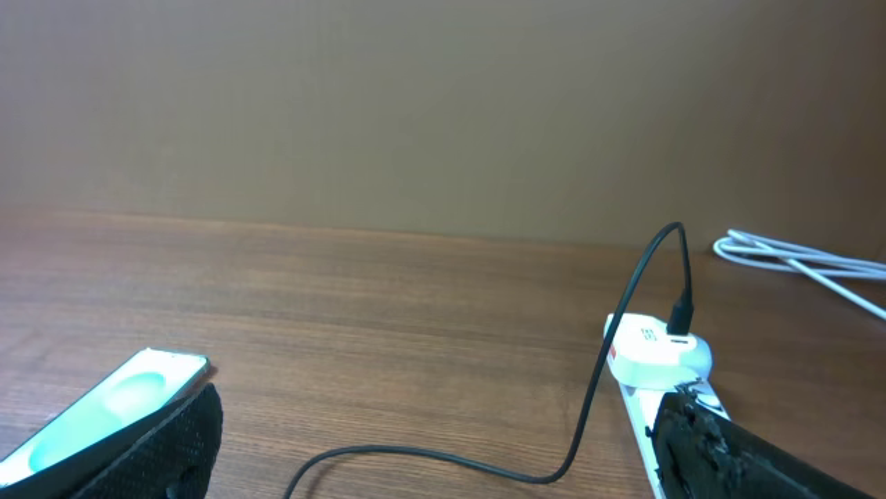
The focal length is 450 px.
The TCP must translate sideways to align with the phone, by 9.0 inches left.
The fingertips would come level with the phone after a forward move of 8.3 inches.
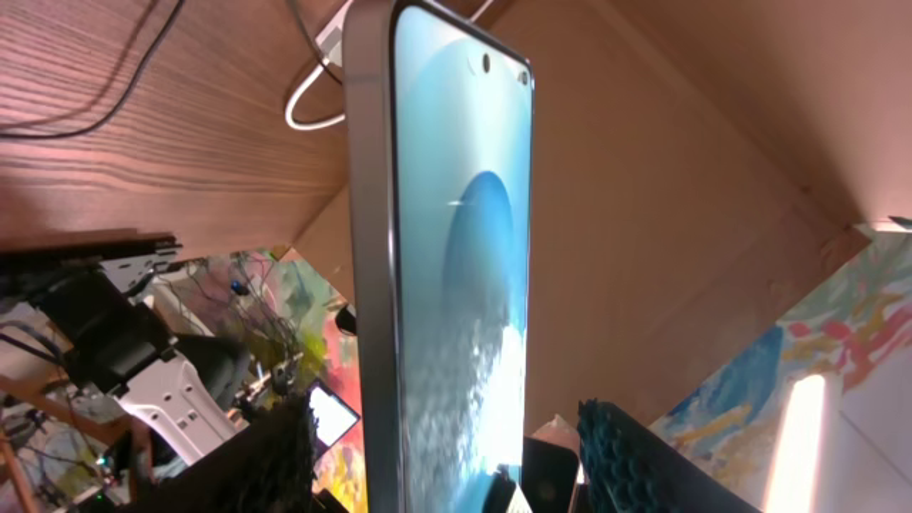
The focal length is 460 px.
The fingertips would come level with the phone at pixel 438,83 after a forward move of 0.4 inches.
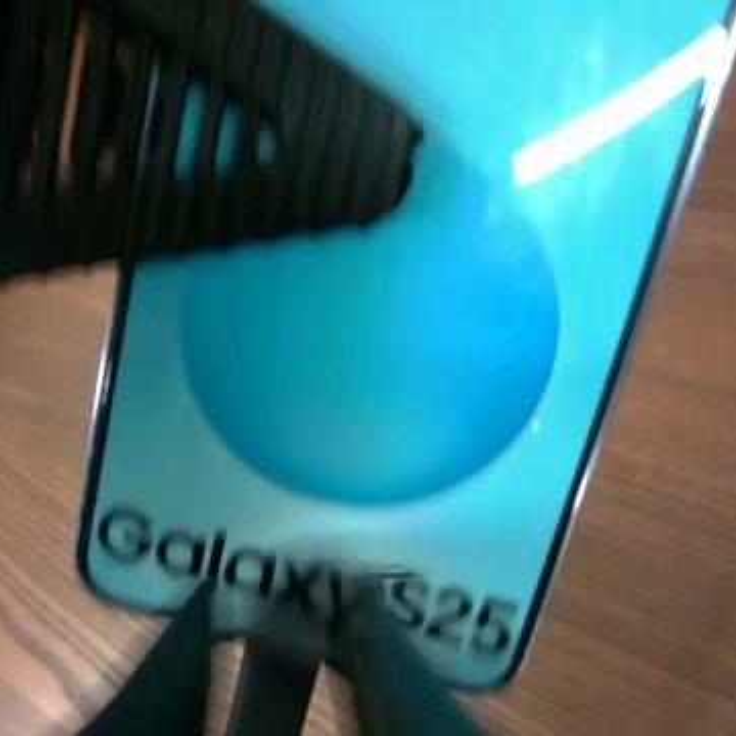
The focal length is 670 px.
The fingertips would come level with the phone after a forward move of 0.5 inches.
